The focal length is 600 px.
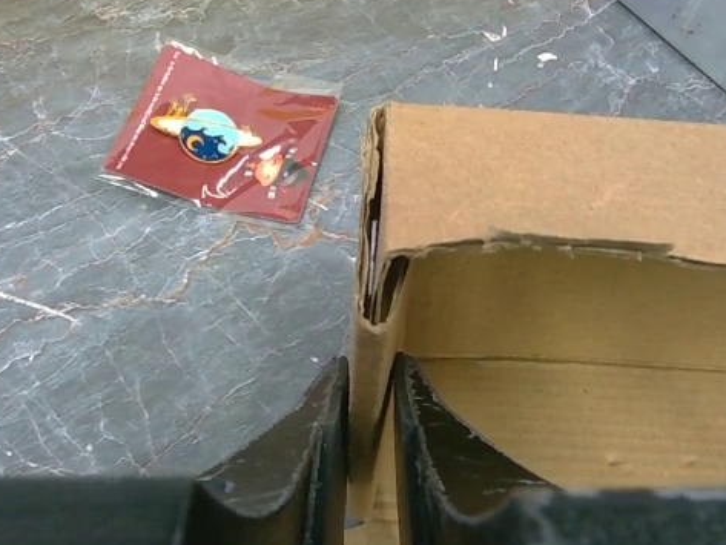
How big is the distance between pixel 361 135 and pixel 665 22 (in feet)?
0.482

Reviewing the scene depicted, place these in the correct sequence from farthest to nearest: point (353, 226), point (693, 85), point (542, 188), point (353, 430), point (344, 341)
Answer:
point (693, 85), point (353, 226), point (344, 341), point (353, 430), point (542, 188)

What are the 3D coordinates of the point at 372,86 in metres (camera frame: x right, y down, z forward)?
(0.004, -0.075, 0.246)

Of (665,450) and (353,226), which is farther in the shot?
(353,226)

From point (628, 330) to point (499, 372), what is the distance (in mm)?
39

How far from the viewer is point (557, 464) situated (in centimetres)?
16.6

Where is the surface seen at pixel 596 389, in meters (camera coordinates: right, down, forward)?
(0.070, 0.035, 0.177)

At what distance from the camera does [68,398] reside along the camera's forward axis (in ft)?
0.586

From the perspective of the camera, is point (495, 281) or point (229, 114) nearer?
point (495, 281)

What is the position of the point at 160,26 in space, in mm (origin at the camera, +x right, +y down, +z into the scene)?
(-86, -105, 262)

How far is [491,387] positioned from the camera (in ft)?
0.578

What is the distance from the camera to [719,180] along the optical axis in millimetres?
103

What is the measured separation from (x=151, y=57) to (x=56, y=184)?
70 mm

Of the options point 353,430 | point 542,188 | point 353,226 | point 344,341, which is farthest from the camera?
point 353,226

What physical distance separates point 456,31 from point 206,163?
0.126 meters

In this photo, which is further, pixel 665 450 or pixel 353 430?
pixel 665 450

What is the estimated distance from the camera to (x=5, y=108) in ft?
0.776

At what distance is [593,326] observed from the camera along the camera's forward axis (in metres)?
0.170

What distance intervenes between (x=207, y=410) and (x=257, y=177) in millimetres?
86

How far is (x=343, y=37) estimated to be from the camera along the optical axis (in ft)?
0.857

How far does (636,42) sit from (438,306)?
17.8cm

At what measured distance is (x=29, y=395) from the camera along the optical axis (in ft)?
0.587

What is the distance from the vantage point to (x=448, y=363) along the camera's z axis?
180 millimetres
